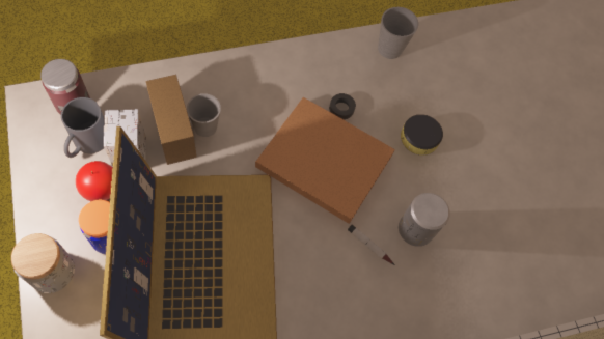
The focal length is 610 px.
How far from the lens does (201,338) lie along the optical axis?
1118mm

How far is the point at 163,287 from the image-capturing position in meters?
1.150

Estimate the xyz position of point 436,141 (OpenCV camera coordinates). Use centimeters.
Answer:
(28.2, -5.9, 131.0)

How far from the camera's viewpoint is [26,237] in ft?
3.501

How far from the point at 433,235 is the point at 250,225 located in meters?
0.354

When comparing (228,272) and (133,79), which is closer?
(228,272)

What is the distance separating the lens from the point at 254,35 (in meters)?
2.214

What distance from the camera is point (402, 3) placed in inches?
91.92

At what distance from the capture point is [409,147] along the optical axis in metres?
1.320

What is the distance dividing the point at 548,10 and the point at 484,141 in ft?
1.386

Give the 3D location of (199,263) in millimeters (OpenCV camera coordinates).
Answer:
(-197, 182, 1175)

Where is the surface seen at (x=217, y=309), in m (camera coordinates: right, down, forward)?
(-0.158, 0.262, 1.142)

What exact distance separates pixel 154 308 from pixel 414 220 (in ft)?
1.678

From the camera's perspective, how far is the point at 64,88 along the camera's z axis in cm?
119.5

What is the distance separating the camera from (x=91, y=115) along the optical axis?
1.268 metres

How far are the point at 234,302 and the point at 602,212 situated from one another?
2.586 ft

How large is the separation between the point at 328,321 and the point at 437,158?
429mm

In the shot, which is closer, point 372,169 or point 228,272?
point 228,272

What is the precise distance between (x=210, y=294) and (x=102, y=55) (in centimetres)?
127.4

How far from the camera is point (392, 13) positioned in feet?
4.537
